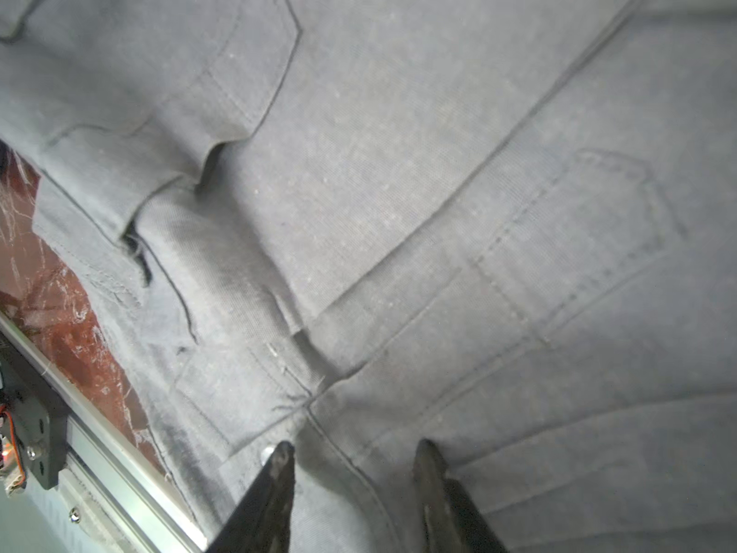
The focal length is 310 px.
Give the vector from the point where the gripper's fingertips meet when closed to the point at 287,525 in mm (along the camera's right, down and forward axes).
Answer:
(-16, 13, -10)

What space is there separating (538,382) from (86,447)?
0.894 ft

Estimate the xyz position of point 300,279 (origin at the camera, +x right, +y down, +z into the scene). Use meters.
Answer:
(-0.021, 0.001, 0.092)

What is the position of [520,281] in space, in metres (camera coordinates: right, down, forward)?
(0.035, 0.001, 0.074)

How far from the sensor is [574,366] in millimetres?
74

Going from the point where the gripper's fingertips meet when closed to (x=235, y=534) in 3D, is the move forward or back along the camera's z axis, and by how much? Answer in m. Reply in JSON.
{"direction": "back", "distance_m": 0.034}

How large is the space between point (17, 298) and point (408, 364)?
0.305 m

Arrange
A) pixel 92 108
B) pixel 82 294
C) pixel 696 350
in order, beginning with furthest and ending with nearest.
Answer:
pixel 82 294 → pixel 92 108 → pixel 696 350

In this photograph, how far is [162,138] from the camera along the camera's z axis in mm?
93

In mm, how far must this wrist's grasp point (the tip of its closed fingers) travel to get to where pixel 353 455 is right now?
4

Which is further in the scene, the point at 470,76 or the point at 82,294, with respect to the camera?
the point at 82,294

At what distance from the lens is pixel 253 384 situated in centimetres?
10.6

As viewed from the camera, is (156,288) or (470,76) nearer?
(470,76)

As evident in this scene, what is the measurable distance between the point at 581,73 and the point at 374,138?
4.6cm

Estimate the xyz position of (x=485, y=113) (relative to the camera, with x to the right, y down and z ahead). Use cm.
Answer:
(2.7, -3.5, 7.4)

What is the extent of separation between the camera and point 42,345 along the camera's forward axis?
0.210 meters

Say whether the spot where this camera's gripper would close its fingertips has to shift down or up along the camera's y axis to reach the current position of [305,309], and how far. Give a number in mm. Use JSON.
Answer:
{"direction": "up", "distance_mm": 42}

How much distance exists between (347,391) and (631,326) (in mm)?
71

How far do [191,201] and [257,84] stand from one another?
0.040 m

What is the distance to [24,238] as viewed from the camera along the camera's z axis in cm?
20.1

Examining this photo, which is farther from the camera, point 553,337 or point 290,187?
point 290,187

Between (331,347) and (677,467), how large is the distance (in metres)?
0.083

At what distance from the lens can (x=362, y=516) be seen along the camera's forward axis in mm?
99

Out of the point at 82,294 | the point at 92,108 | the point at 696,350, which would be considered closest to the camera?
the point at 696,350

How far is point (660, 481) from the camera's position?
70mm

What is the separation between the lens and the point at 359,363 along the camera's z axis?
0.308ft

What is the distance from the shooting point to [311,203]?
9.2 cm
